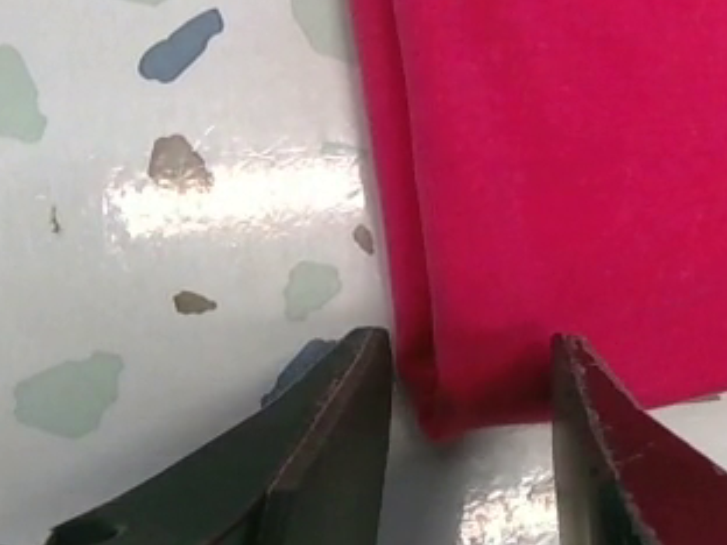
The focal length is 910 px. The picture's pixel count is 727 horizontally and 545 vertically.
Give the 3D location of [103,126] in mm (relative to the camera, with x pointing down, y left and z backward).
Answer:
(-23, 40, -148)

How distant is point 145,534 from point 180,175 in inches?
3.24

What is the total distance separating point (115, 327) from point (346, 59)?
0.058 meters

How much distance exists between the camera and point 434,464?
6.21 inches

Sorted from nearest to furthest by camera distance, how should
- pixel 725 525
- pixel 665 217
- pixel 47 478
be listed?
pixel 725 525 → pixel 47 478 → pixel 665 217

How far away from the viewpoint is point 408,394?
0.158 m

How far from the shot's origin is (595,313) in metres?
0.161

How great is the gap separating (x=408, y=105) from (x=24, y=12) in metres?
0.061

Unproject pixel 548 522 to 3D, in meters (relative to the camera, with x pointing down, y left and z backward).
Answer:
(0.045, -0.033, -0.162)

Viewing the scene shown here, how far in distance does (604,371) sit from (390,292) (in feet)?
0.156

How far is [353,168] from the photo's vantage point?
15.7cm

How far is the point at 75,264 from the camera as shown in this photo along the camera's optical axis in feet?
0.476

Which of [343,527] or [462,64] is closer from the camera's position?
[343,527]

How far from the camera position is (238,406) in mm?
150

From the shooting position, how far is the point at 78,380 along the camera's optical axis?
0.144m

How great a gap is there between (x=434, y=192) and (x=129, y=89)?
0.168 ft

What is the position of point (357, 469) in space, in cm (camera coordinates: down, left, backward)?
(2.3, 0.0, -11.2)

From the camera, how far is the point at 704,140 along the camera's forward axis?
168 mm

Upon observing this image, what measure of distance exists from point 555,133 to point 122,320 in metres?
0.079

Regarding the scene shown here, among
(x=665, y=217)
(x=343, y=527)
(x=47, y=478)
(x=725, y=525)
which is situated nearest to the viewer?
(x=725, y=525)

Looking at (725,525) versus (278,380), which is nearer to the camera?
(725,525)

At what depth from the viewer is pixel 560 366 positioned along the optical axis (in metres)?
0.126

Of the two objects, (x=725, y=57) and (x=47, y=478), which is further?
(x=725, y=57)
